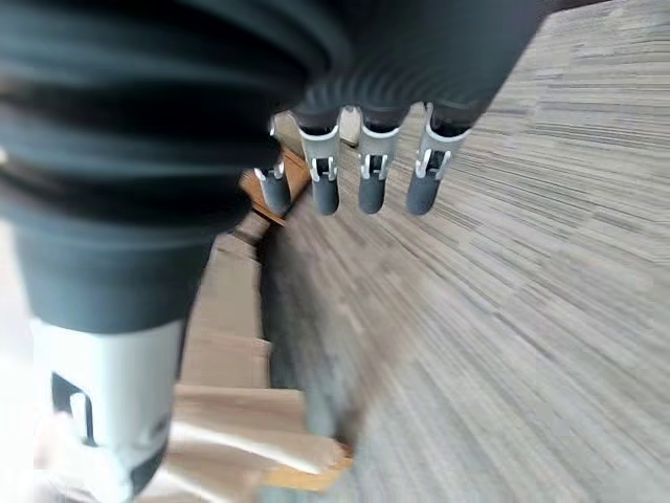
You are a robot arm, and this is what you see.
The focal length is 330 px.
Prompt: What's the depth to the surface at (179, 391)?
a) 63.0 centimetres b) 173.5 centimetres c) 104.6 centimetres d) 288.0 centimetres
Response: a

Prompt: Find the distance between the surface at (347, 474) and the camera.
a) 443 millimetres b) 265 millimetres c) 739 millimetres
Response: c

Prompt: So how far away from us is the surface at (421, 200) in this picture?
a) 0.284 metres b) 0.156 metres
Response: b

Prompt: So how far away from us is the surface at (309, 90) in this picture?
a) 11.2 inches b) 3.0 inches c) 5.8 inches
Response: b

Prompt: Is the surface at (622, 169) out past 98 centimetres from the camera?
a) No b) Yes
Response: a

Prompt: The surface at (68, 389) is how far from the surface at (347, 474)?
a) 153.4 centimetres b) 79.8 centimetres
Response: b

